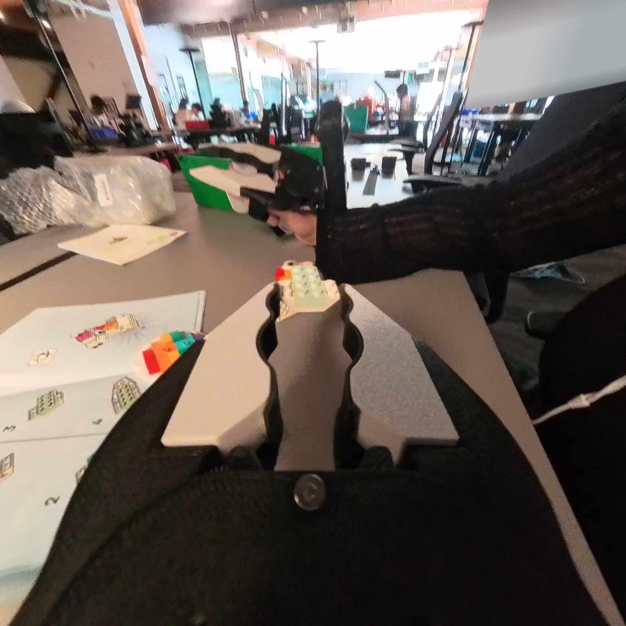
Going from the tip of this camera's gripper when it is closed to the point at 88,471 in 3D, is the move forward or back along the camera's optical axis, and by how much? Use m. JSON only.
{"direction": "back", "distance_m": 0.095}

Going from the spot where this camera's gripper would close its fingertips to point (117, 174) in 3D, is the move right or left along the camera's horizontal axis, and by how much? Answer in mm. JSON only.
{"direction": "left", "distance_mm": 338}

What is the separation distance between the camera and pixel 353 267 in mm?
331

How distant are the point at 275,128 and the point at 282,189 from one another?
4852 millimetres

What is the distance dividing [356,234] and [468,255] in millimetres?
145

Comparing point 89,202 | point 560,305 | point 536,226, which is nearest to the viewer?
point 536,226

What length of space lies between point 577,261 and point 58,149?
3554 millimetres

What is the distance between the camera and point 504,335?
1367 mm

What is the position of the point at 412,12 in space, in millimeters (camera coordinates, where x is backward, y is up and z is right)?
(-4632, 5305, 1751)

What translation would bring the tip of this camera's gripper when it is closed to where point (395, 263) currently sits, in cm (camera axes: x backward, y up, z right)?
(-17.7, 4.7, 10.3)

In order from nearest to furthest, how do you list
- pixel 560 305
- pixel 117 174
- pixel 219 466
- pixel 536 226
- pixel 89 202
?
pixel 219 466
pixel 536 226
pixel 117 174
pixel 89 202
pixel 560 305

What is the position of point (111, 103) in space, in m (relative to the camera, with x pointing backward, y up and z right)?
(-4.177, 3.336, -3.196)

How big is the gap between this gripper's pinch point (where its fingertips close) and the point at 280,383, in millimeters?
97

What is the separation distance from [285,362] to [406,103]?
541.5 centimetres

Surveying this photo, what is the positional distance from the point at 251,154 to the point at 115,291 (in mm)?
243

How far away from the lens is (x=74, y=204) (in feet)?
1.639

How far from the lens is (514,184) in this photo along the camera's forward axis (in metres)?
0.303

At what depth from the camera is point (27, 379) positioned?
0.210 metres

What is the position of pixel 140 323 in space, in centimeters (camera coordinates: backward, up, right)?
(-27.1, -1.1, -17.8)

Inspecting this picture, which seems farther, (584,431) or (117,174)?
(117,174)

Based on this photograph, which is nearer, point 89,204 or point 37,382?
point 37,382

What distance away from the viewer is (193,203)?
2.076 feet

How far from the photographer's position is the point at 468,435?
0.211ft

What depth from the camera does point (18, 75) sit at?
459.9 centimetres

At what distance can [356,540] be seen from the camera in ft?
0.145

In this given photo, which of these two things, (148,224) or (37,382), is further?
(148,224)

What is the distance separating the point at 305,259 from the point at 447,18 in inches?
277.86
